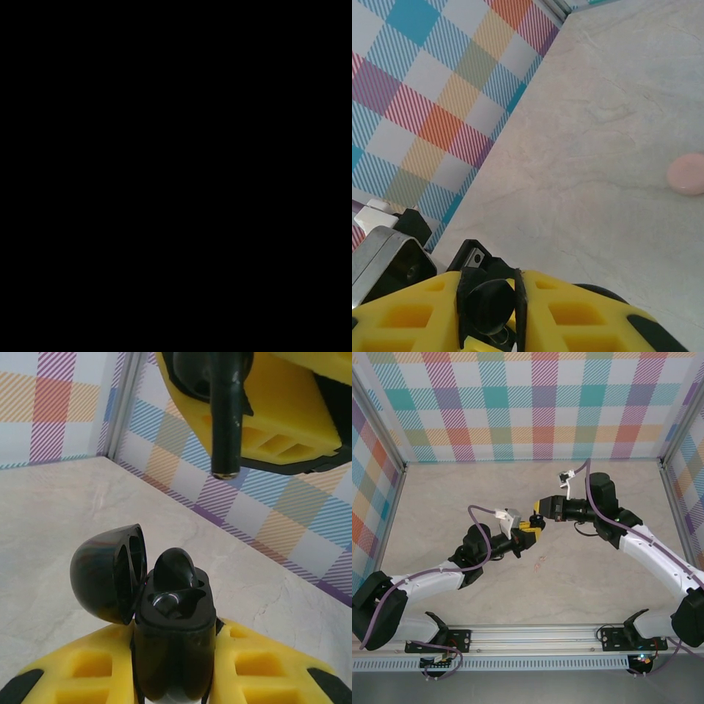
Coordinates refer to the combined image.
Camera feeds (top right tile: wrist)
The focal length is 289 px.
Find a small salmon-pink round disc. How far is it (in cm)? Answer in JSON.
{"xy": [692, 174], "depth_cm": 31.8}
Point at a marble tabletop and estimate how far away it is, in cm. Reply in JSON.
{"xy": [621, 132], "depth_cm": 43.9}
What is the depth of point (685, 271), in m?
0.302
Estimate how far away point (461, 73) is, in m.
0.694
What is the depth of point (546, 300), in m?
0.069
